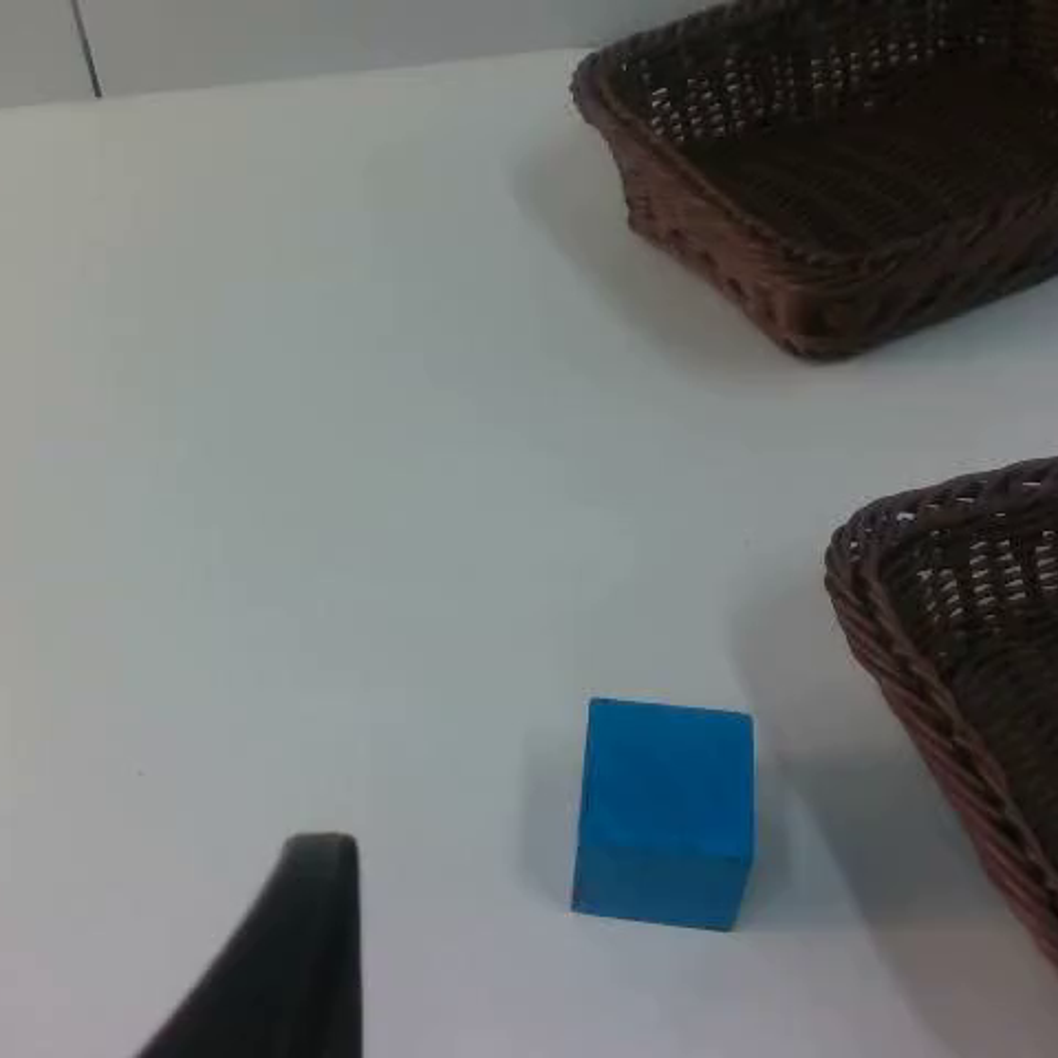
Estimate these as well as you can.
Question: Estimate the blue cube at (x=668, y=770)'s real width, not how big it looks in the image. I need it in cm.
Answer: 4.8cm

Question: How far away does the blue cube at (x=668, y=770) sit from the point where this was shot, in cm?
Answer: 39.6cm

